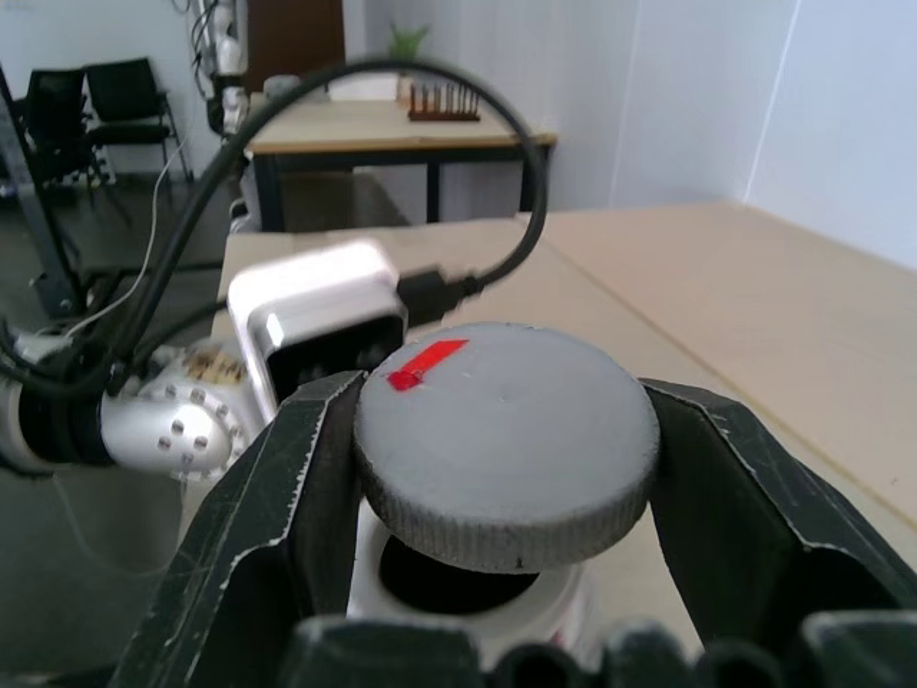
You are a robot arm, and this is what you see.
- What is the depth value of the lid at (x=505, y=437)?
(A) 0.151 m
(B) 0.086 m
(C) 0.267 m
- (B)
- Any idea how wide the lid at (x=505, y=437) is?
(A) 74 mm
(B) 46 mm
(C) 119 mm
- (B)
